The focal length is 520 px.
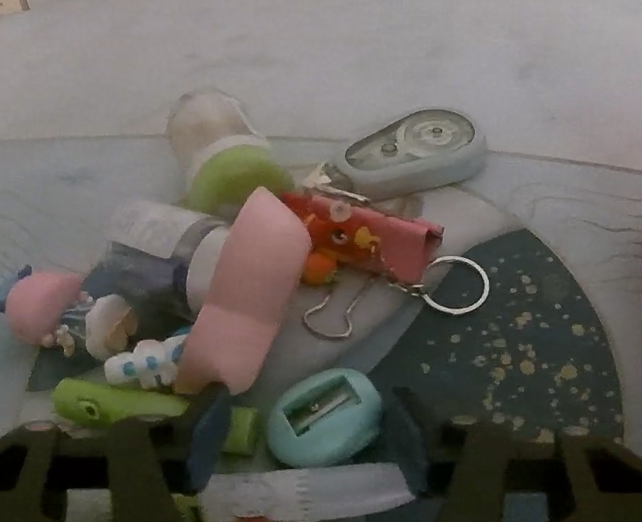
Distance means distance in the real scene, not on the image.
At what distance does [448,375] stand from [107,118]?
27.0 centimetres

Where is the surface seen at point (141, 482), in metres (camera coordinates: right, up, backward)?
(-0.028, -0.033, -0.071)

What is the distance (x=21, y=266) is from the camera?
0.224 m

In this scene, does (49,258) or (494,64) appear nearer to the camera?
(49,258)

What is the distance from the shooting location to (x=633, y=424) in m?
0.144

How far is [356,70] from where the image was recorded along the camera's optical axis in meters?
0.315

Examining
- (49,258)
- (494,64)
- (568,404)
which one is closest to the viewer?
(568,404)

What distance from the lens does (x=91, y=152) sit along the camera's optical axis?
288 mm

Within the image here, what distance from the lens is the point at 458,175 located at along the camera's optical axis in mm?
223

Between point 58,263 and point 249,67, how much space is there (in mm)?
188

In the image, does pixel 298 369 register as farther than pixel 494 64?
No

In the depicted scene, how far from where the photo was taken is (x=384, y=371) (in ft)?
0.554

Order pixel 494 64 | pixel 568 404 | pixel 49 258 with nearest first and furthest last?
pixel 568 404 → pixel 49 258 → pixel 494 64

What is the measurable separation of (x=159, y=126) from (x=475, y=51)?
21.3 centimetres

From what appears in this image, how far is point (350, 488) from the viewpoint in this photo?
5.16 inches

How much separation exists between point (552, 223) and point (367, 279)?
0.087 m

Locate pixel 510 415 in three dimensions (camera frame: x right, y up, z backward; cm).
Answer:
(6.0, -4.9, -15.3)

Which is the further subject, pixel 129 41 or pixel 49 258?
pixel 129 41

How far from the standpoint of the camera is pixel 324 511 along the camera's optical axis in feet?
0.422

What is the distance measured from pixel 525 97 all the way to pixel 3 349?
30.5 centimetres

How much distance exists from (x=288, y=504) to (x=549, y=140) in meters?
0.220

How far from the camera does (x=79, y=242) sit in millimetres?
232

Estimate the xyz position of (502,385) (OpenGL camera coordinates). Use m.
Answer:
(0.060, -0.040, -0.161)
